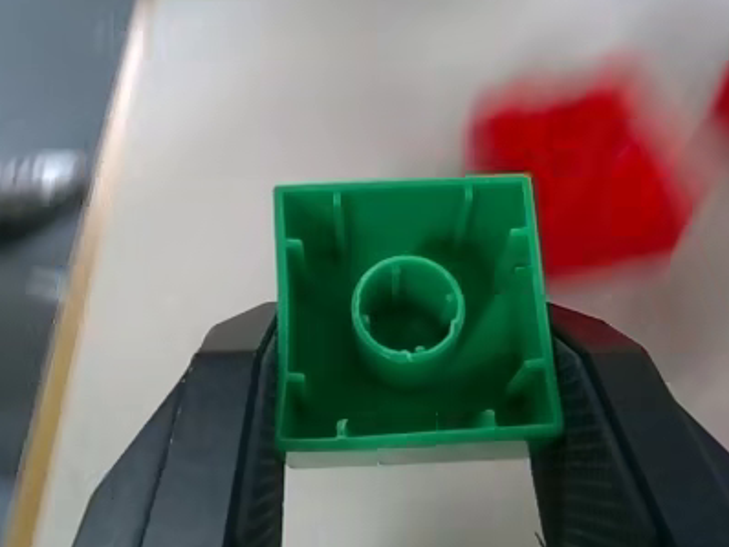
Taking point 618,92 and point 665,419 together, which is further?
point 618,92

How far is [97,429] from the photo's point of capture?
0.436ft

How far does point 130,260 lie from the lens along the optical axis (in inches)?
5.93

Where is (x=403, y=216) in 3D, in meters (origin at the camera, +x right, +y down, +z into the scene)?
(0.005, -0.007, 0.088)

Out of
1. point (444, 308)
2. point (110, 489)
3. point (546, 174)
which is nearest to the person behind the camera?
point (110, 489)

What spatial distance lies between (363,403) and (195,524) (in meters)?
0.027

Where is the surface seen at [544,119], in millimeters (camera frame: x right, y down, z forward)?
(33, -28, 133)

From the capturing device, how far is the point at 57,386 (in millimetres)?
133

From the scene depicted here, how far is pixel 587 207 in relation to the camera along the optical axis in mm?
123

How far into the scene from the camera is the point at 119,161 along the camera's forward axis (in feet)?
0.516

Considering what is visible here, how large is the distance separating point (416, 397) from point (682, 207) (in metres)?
0.068

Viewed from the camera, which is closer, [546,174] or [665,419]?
[665,419]

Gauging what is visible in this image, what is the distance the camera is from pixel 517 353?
0.084 meters

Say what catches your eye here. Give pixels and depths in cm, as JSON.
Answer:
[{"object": "green block", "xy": [414, 311], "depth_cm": 9.2}]

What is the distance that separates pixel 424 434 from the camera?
74 millimetres

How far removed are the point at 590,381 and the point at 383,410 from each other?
0.024 metres

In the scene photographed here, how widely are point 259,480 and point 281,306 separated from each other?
0.066ft

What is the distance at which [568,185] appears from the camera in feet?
0.412
